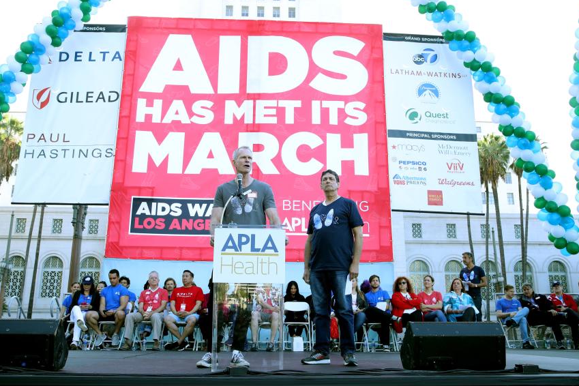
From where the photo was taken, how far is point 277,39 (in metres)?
9.78

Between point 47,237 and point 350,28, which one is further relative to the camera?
point 47,237

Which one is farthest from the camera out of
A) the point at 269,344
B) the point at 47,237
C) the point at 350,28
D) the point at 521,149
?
the point at 47,237

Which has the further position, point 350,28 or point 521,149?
point 350,28

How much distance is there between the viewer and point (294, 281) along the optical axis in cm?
812

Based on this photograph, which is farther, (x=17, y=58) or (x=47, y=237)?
(x=47, y=237)

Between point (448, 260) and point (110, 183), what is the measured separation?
25746 mm

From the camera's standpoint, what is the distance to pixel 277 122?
9345 mm

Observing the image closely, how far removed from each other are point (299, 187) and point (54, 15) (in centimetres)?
512

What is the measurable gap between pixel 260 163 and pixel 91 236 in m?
23.5

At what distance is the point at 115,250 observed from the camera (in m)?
8.76

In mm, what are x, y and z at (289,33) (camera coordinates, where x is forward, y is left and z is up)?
(9802, 0, 3029)

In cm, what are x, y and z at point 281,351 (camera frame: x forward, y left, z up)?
(343, 5, -104)

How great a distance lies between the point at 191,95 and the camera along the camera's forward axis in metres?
9.43

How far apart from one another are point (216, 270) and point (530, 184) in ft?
20.7

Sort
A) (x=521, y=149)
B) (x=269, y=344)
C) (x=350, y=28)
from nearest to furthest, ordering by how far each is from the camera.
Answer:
1. (x=269, y=344)
2. (x=521, y=149)
3. (x=350, y=28)

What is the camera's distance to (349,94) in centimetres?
957

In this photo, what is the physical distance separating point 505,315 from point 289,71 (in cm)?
578

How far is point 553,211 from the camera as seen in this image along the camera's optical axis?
308 inches

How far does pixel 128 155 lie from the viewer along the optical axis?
9119mm

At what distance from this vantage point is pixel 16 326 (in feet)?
10.6

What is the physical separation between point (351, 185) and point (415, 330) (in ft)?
19.6

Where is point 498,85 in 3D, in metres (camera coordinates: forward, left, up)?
(8.61, -3.46, 1.78)
